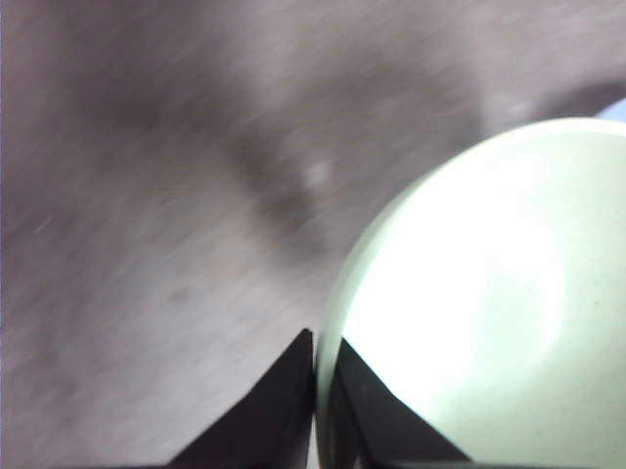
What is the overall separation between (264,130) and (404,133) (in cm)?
7.4

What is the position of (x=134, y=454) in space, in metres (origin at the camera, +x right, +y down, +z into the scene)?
(-0.084, 0.100, 0.202)

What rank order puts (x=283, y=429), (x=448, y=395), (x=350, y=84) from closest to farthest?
(x=283, y=429) < (x=448, y=395) < (x=350, y=84)

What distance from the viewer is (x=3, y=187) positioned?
185 millimetres

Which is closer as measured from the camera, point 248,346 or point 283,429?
point 283,429

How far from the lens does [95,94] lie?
7.61 inches

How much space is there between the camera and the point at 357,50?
226mm

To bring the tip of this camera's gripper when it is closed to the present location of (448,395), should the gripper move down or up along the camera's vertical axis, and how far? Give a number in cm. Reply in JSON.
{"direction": "down", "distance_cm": 2.8}

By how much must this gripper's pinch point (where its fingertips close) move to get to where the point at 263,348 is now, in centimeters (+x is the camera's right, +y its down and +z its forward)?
(-2.9, 2.6, 9.4)

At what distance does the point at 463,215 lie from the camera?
0.498 feet

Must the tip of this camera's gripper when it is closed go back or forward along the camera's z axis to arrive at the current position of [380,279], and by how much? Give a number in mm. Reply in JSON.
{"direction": "forward", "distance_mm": 20}

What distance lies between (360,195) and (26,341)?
0.538 ft

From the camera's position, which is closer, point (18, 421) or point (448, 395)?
point (448, 395)

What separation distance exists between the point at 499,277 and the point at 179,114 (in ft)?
0.504

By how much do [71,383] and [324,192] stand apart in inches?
5.61

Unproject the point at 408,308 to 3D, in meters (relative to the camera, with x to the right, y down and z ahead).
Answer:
(0.030, 0.025, 0.153)

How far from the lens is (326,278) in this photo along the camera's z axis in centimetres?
22.5

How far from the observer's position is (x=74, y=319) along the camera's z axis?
0.634 ft

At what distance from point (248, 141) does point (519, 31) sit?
16.9 centimetres

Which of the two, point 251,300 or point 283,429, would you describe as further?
point 251,300

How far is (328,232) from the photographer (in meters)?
0.225

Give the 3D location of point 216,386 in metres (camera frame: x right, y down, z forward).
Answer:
(-0.049, 0.072, 0.211)

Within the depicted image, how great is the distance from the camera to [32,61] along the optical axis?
0.186 m

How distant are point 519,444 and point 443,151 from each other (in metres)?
0.146

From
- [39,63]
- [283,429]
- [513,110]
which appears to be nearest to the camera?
[283,429]

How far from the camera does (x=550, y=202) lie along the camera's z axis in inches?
5.99

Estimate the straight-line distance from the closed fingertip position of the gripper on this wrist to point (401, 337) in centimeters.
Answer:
4.1
